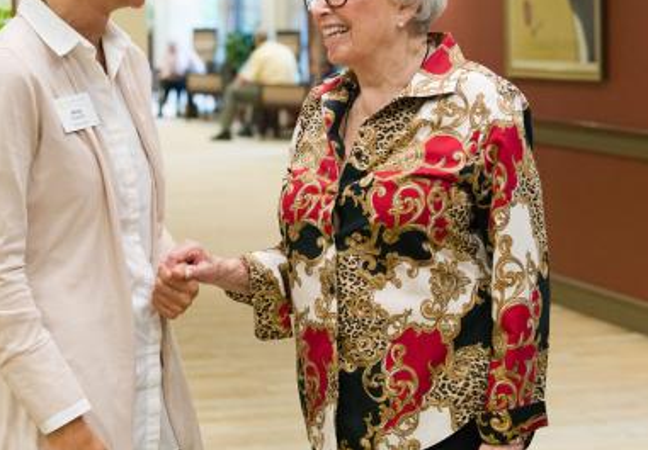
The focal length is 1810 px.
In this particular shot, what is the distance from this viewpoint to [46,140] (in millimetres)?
2387

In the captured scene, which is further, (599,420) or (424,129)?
(599,420)

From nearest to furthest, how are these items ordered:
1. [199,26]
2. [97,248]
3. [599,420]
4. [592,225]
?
[97,248]
[599,420]
[592,225]
[199,26]

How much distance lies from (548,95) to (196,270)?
789 centimetres

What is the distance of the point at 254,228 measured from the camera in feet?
42.5

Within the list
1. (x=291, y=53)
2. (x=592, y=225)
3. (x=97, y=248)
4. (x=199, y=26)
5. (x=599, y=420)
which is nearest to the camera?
(x=97, y=248)

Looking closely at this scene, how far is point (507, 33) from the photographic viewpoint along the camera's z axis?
10740 mm

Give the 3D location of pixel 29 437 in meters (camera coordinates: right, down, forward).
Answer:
(-0.40, 0.29, 2.43)

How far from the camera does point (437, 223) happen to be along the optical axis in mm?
2599

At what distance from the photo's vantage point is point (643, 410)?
7280mm

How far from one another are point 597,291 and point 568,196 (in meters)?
0.63

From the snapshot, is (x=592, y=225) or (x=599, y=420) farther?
(x=592, y=225)

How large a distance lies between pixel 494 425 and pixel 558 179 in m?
7.59

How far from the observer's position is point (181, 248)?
254 cm

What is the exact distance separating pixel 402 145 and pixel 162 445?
560 mm

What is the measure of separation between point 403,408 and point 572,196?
7.42 m

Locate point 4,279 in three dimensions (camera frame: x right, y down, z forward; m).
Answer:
(-0.41, 0.07, 2.33)

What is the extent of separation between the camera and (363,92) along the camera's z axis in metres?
2.76

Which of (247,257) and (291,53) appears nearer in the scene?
(247,257)

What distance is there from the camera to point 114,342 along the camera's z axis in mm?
2444

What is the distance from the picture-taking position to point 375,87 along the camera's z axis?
2736 millimetres

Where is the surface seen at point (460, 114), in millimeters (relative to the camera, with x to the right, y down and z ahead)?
(198, -161, 2631)

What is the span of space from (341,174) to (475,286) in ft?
0.86
